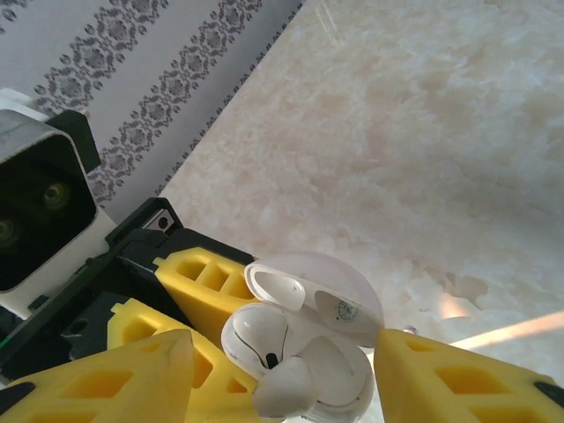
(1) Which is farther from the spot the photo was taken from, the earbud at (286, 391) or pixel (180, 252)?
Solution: Pixel (180, 252).
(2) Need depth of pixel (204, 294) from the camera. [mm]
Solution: 127 millimetres.
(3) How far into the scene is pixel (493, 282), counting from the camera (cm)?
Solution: 32.7 centimetres.
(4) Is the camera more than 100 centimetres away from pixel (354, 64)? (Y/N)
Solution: N.
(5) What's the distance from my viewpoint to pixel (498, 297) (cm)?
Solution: 32.0 centimetres.
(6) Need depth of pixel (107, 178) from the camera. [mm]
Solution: 644 millimetres.
